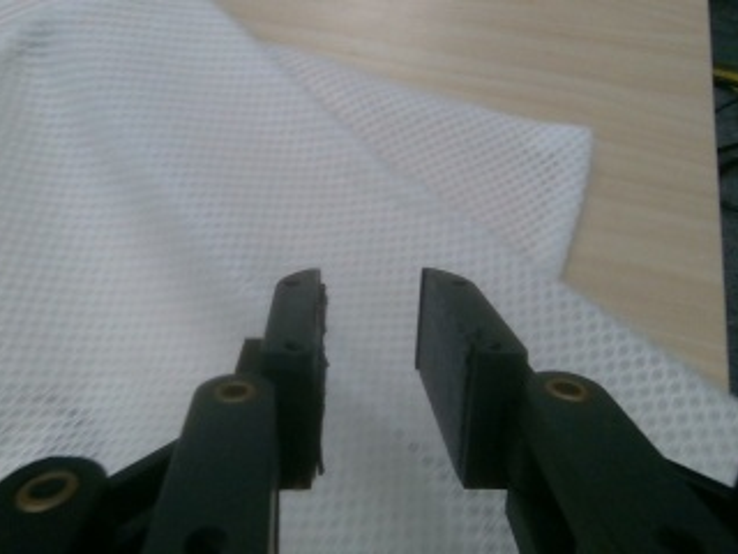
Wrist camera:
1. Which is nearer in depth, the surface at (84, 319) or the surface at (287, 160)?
the surface at (84, 319)
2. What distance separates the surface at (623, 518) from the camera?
approx. 5.1 centimetres
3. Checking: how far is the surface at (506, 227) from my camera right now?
approx. 20.6 centimetres
